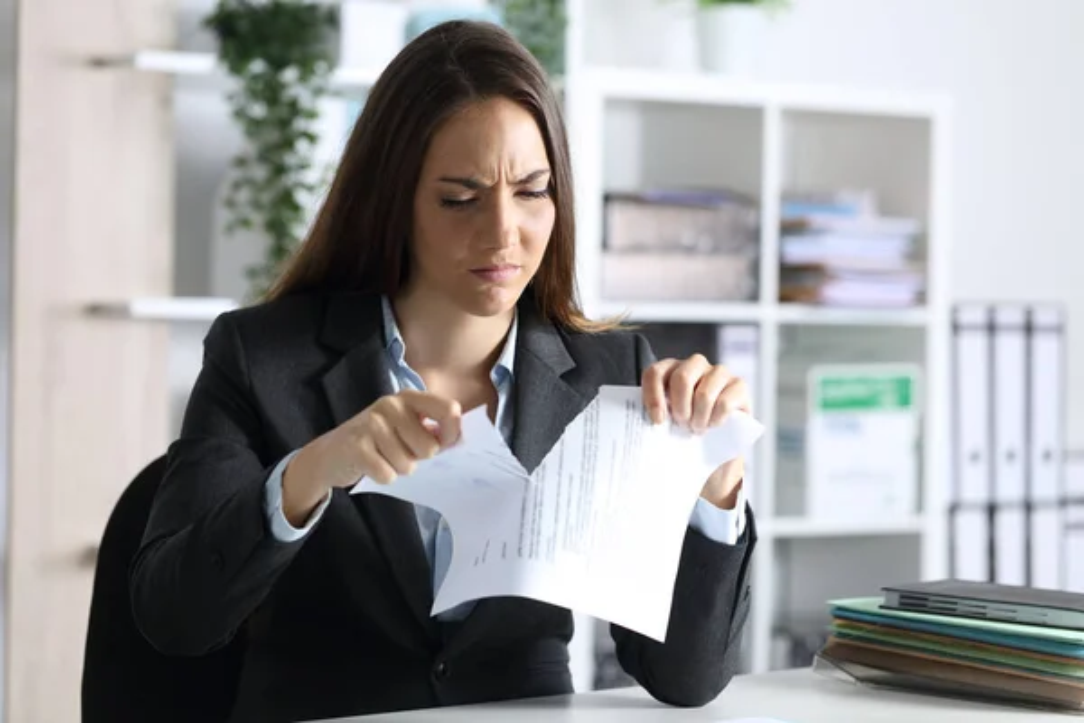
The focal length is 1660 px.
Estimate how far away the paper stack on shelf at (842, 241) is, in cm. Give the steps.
Edge pixels: (779, 249), (916, 249)
Physical size ~ 28.1 cm
Size in the image = 916 - 779 = 137 px
Depth = focal length * physical size / size in the image = 1660 * 28.1 / 137 = 340.5 cm
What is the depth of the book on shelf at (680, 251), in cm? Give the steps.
Edge pixels: (603, 242), (758, 242)
Physical size ~ 30.7 cm
Size in the image = 758 - 603 = 155 px
Depth = focal length * physical size / size in the image = 1660 * 30.7 / 155 = 328.8 cm
